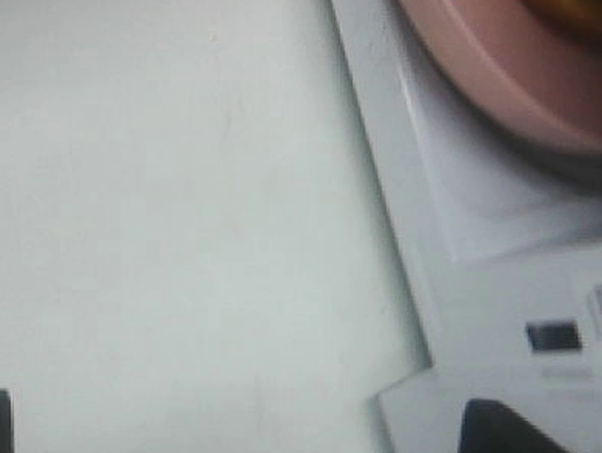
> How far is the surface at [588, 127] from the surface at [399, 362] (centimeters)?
12.9 cm
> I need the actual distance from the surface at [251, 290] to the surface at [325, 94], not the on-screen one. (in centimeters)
10.0 cm
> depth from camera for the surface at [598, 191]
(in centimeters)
37.4 cm
